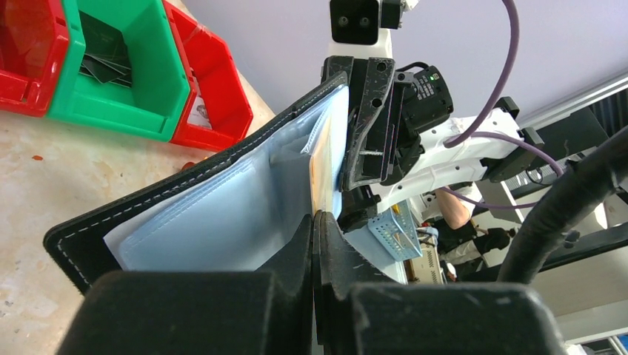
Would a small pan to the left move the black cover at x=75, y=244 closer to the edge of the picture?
No
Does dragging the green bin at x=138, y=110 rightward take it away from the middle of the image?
No
